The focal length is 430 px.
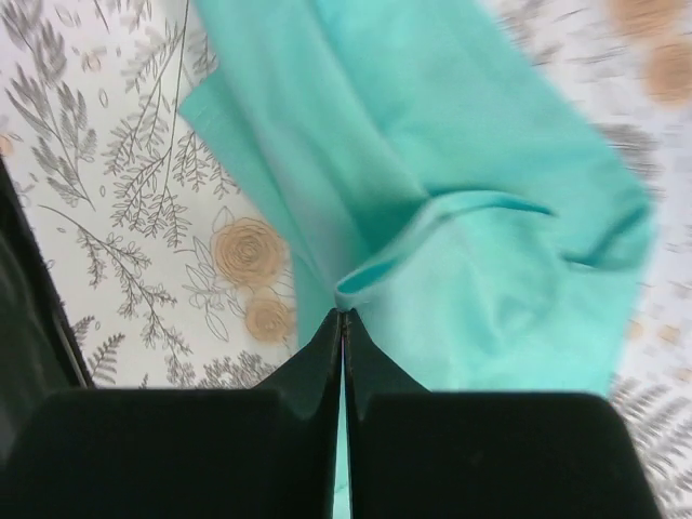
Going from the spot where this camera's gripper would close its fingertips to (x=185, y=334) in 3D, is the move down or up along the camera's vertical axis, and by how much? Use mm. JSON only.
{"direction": "down", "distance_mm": 22}

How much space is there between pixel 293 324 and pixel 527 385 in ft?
0.45

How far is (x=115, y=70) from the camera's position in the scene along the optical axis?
0.21 meters

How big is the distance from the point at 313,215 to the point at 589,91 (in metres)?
0.15

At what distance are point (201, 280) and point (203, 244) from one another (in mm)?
21

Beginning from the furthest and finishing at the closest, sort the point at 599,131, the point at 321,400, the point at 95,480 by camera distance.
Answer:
1. the point at 599,131
2. the point at 321,400
3. the point at 95,480

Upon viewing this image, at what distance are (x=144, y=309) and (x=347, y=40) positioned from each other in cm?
18.2

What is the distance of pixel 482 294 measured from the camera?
0.23 m

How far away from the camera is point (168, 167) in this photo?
22.2 centimetres

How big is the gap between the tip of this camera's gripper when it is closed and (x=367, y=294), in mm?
69

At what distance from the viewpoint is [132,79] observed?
0.21 metres

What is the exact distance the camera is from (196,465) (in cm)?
3.0

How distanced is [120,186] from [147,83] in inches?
2.17

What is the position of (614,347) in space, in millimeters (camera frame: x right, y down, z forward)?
(155, 48, 244)

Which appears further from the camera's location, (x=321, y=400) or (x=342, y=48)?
(x=342, y=48)

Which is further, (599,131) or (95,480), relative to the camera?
(599,131)

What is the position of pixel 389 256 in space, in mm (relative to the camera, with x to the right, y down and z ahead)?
(22, -4, 214)

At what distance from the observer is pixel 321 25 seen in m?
0.20

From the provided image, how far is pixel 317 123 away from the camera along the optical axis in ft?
0.66

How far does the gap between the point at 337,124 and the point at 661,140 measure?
17.0 cm

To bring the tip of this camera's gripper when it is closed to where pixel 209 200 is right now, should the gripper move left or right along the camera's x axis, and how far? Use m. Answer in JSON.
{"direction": "left", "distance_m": 0.072}

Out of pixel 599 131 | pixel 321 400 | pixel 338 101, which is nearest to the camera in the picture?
pixel 321 400

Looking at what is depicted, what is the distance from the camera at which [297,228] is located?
22.5 centimetres

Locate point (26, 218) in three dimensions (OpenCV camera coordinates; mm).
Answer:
(-175, -25, 230)

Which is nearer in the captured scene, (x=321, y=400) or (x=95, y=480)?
(x=95, y=480)

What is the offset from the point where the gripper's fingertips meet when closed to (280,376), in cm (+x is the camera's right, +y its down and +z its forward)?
(-1.2, 0.4, -6.2)

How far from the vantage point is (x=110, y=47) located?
207mm
